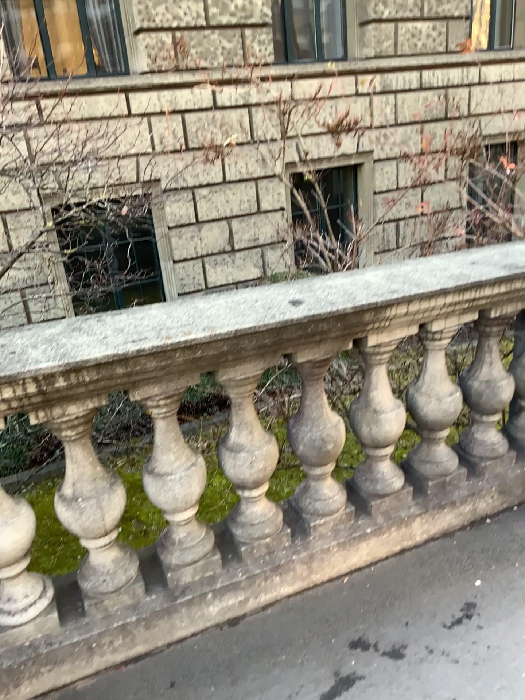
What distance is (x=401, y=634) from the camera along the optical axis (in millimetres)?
1838

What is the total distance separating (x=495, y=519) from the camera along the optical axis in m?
2.36

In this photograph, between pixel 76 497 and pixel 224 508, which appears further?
pixel 224 508

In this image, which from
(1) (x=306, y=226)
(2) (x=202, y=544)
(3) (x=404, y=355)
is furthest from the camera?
(1) (x=306, y=226)

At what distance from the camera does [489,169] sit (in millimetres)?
2816

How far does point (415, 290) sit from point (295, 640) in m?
1.18

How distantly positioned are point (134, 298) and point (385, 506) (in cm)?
191

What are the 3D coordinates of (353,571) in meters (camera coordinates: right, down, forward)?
(0.33, 0.84, 2.11)

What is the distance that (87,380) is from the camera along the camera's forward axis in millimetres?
1447

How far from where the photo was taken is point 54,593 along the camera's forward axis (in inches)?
67.0

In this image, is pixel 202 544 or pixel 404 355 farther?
pixel 404 355

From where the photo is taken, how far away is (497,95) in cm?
329

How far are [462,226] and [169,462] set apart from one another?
1.66 m

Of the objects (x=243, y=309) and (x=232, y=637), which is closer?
(x=243, y=309)

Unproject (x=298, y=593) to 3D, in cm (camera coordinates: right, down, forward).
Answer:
(13, 88, 202)

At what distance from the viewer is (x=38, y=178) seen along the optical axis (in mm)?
2053

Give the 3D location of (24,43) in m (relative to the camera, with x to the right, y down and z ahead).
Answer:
(-0.67, -0.85, 1.64)

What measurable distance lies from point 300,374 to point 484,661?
3.37 ft

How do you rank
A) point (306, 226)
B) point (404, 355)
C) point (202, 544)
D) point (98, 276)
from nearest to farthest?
point (202, 544)
point (404, 355)
point (306, 226)
point (98, 276)

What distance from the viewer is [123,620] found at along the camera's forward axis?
1.77m

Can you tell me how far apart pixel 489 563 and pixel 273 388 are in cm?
138

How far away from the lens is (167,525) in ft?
6.12

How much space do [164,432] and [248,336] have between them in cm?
45
